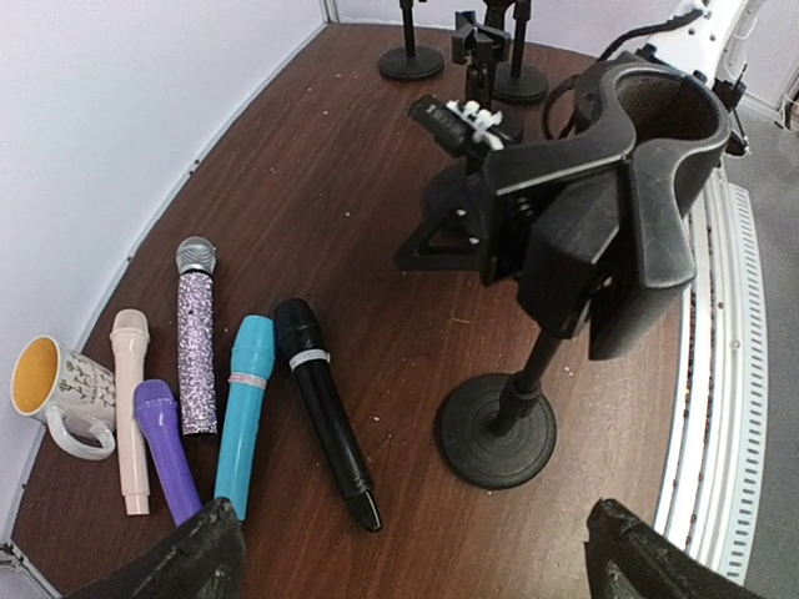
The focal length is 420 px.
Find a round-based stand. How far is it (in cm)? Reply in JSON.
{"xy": [497, 429], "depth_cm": 34.9}
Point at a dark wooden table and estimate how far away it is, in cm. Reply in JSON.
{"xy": [312, 187], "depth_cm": 52.8}
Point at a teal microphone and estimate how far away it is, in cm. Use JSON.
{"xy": [244, 411], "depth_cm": 36.7}
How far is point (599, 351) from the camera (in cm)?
10.2
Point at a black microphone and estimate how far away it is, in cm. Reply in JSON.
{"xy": [326, 411], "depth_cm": 36.3}
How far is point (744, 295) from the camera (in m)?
0.41
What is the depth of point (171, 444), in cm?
35.5
